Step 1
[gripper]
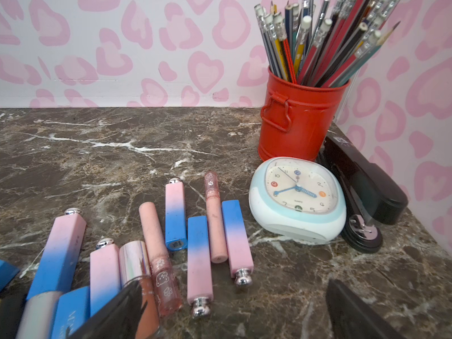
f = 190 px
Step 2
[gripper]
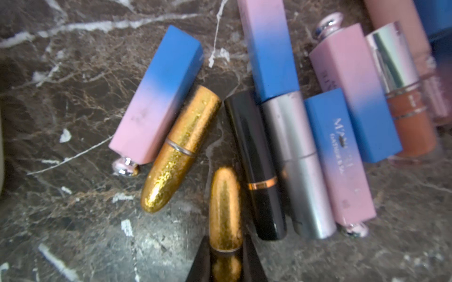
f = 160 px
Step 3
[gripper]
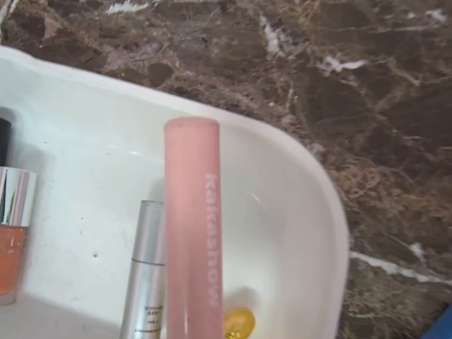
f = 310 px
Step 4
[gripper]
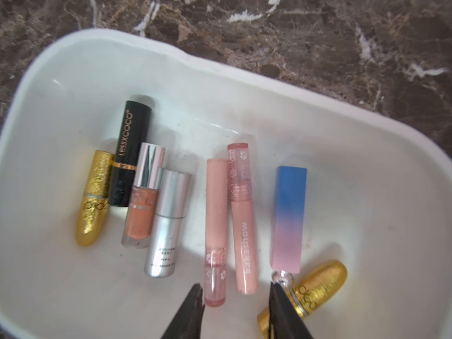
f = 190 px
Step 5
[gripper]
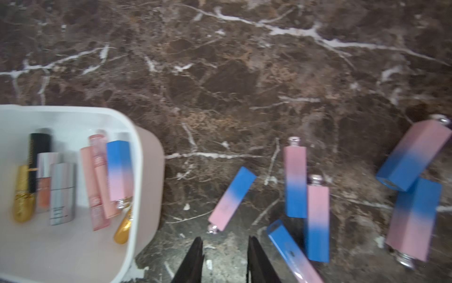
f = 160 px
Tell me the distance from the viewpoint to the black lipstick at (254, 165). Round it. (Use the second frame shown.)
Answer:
The black lipstick at (254, 165) is at a depth of 9 cm.
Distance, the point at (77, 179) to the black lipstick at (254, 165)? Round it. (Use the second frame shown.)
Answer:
The 3D distance between the point at (77, 179) and the black lipstick at (254, 165) comes to 11 cm.
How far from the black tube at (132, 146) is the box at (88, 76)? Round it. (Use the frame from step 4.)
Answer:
The Euclidean distance from the box at (88, 76) to the black tube at (132, 146) measures 5 cm.
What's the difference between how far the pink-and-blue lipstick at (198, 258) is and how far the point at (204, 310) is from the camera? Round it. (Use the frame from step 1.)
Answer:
Taking the point at (204, 310) as the reference, the pink-and-blue lipstick at (198, 258) is farther away by 2 cm.
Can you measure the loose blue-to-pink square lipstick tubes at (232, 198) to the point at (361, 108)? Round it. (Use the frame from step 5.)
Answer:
In the real scene, the loose blue-to-pink square lipstick tubes at (232, 198) and the point at (361, 108) are separated by 18 cm, point to point.
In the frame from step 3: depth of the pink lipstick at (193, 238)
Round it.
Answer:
The picture puts the pink lipstick at (193, 238) at a depth of 8 cm.
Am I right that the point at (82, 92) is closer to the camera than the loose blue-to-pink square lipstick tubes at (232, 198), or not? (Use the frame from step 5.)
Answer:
no
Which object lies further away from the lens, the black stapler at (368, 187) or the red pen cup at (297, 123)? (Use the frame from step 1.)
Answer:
Between the black stapler at (368, 187) and the red pen cup at (297, 123), the one lying at greater depth is the red pen cup.
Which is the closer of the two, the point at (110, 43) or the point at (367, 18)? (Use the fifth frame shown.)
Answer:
Between the point at (110, 43) and the point at (367, 18), the lens is nearest to the point at (367, 18).
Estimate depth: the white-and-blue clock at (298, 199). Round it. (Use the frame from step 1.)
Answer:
The camera sees the white-and-blue clock at (298, 199) at a depth of 19 cm.
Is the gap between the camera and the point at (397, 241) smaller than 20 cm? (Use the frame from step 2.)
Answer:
yes
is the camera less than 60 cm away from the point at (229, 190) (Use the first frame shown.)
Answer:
yes
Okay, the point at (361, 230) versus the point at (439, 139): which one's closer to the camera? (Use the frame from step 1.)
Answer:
Out of the point at (361, 230) and the point at (439, 139), closest to the camera is the point at (361, 230).
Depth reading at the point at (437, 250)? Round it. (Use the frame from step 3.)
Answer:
The estimated depth of the point at (437, 250) from the camera is 20 cm.
